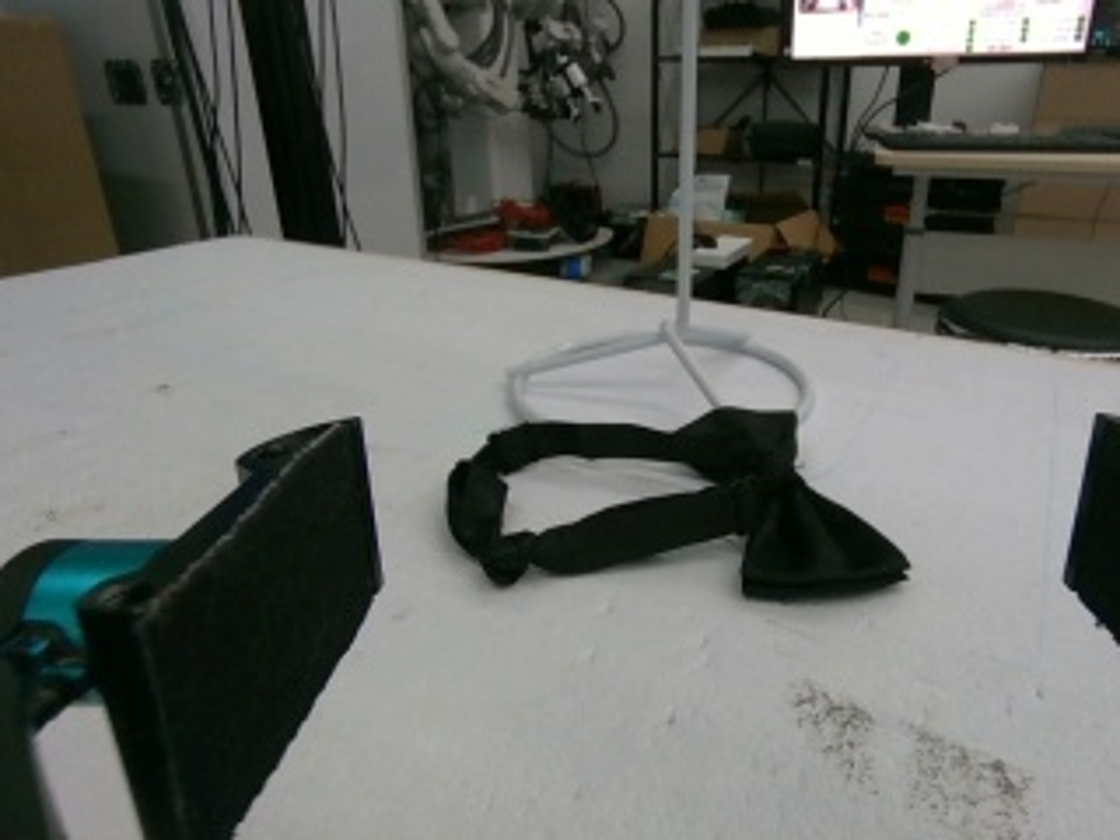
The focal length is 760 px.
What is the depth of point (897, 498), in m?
0.26
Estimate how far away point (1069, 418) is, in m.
0.32
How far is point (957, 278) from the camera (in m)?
1.76
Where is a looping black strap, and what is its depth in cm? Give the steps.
Position in the image: (817, 554)
Endpoints: (449, 504), (838, 504)
Apparent size = 838 − 449 = 389 px
Real size ≈ 12.0 cm
Distance from the camera = focal length × real size / apparent size = 760 × 12.0 / 389 = 23.4 cm
